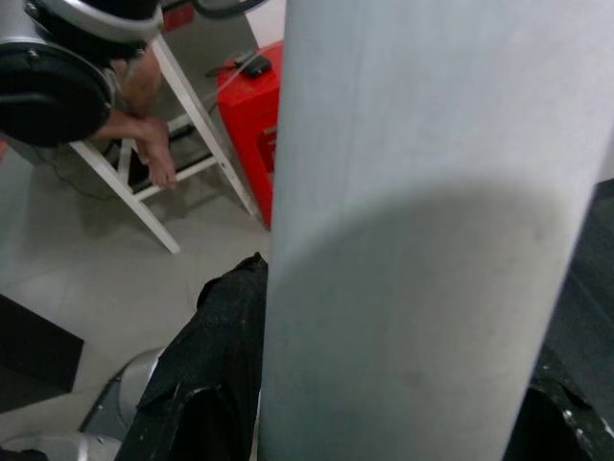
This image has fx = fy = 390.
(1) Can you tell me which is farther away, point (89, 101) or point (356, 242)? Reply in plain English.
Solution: Point (89, 101) is more distant.
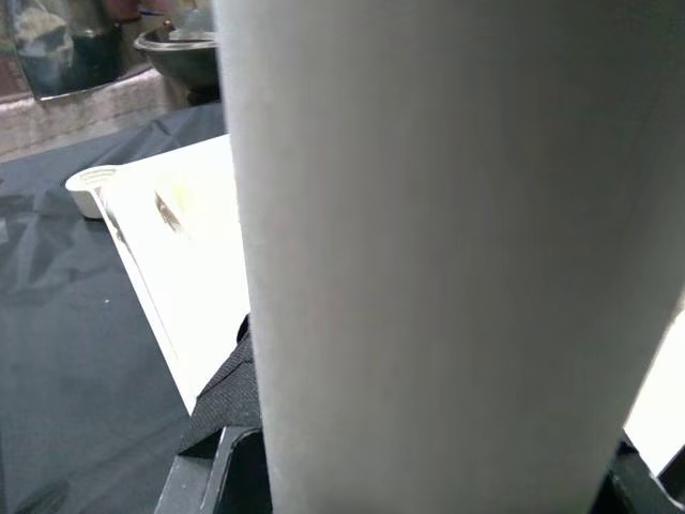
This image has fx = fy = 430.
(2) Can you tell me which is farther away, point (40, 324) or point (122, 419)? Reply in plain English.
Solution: Point (40, 324) is more distant.
